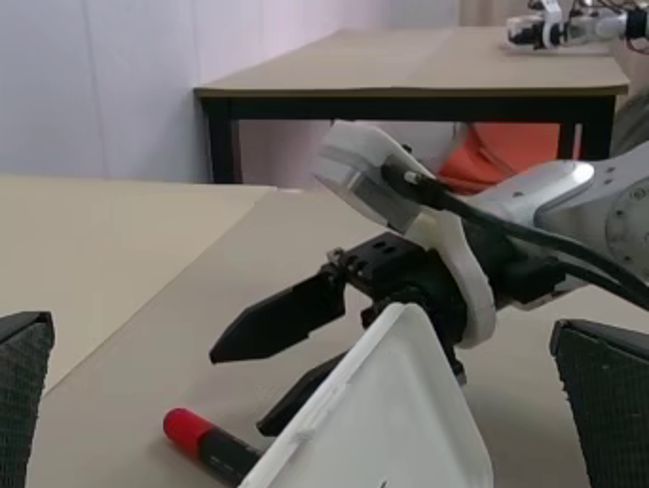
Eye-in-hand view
Of the surface at (4, 350) and the surface at (211, 249), the one nearer the lens is the surface at (4, 350).
Going straight from the surface at (632, 430) to the surface at (526, 304) covers 26.6cm.
Of the surface at (203, 118) and the surface at (171, 390), the lower depth value goes to the surface at (171, 390).
The camera's distance to the surface at (460, 481) is greater than its distance to the surface at (632, 430) by 20.6cm.
The surface at (526, 304) has a depth from the camera of 34.6cm.
The distance separating the surface at (4, 350) and the surface at (203, 118) is roughly 116.8cm.
